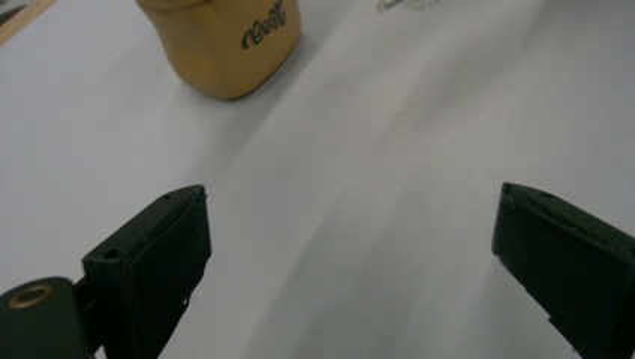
Of pixel x=168, y=293 and pixel x=523, y=47, the one nearer the lens is pixel x=168, y=293.
Pixel x=490, y=124 is at a depth of 15.4 cm.
For pixel x=333, y=132 versus pixel x=471, y=175, the deeper object is pixel x=333, y=132.
Pixel x=602, y=59 has a depth from the camera of 15.8 cm.
Along the camera's viewing axis, pixel x=538, y=171 is 14.0 cm out.
